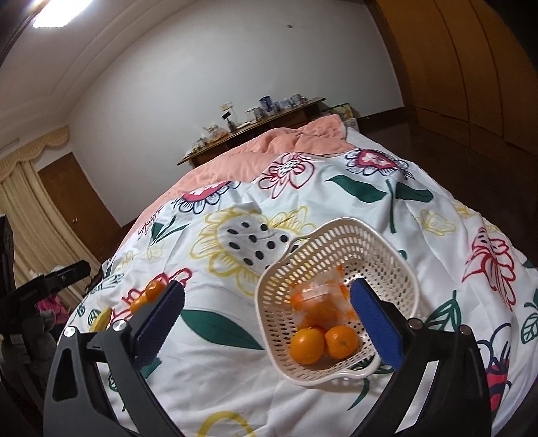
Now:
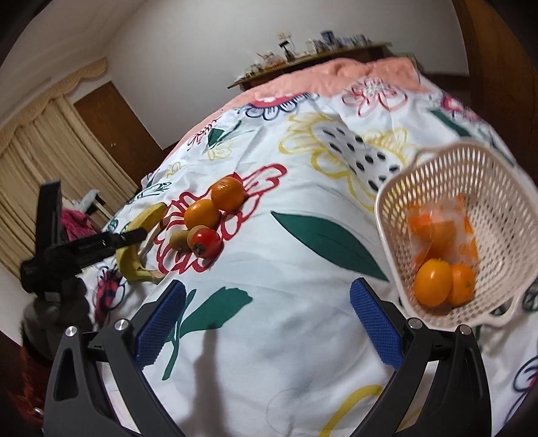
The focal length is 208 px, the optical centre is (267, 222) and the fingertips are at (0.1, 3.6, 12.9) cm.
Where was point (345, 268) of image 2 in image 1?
[217, 343]
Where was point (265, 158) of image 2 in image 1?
[182, 261]
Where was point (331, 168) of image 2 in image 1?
[223, 268]
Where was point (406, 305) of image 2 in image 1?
[274, 365]
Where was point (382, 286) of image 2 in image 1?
[251, 354]
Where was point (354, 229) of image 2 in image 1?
[233, 315]
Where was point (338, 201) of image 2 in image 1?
[223, 296]
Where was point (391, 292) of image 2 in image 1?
[265, 356]
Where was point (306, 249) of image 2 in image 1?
[192, 332]
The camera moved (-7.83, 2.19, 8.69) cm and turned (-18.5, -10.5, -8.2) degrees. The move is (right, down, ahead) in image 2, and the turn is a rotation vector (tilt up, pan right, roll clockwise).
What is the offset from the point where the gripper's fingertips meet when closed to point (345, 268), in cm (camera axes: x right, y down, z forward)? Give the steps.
In image 1: (217, 343)
Lens distortion: too large to triangulate
Estimated depth ≈ 12.9 cm
Right of the camera ≈ 5.2 cm
Down from the camera ≈ 3.1 cm
From the fingertips = (right, down, depth) − fingertips = (5.2, 3.1, 12.9) − (0.1, 3.6, 12.9) = (5.1, -0.5, 0.0) cm
If I closed now, would that point be between the fingertips? no
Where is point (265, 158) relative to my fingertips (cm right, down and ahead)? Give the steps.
In image 1: (182, 261)
Lens distortion: too large to triangulate
Estimated depth ≈ 25.6 cm
Right of the camera ≈ -0.2 cm
Down from the camera ≈ -8.2 cm
From the fingertips = (right, down, depth) − fingertips = (-0.2, -8.2, 25.6) − (0.1, 3.6, 12.9) = (-0.3, -11.8, 12.7) cm
If I closed now, would that point be between the fingertips? no
